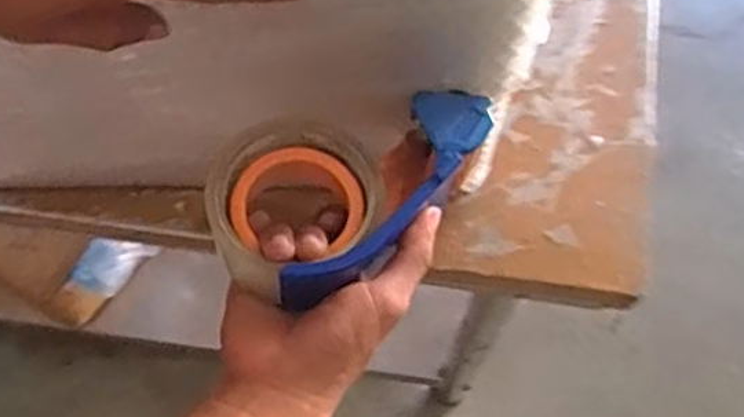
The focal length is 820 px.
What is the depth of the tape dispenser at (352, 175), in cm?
46.0
